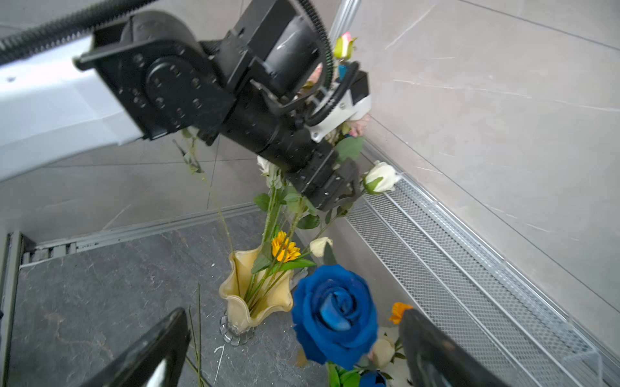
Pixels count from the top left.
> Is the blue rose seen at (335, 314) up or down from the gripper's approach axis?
Down.
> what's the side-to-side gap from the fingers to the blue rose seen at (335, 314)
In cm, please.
Right 2.7 cm.
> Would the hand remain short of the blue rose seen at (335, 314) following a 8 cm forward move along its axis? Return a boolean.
False
